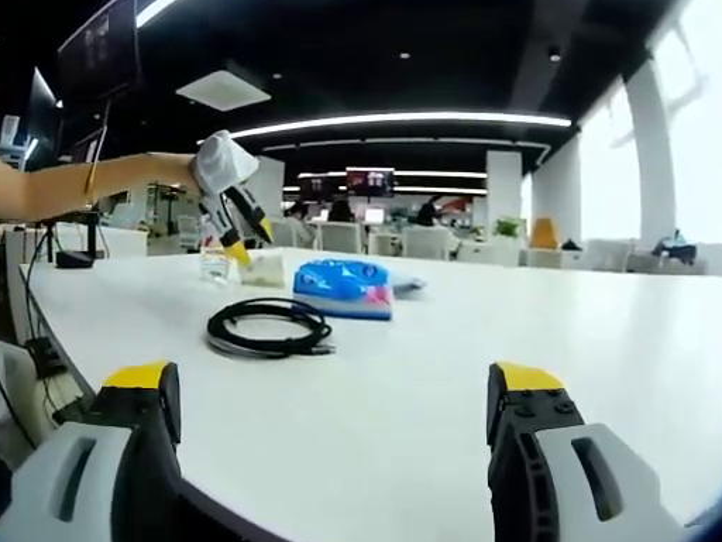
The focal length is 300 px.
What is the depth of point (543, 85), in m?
2.624
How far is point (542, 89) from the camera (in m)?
2.711
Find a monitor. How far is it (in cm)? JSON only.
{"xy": [367, 181], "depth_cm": 446.9}
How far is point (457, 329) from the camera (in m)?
0.334
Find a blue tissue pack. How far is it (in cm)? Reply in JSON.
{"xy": [339, 287], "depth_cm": 40.0}
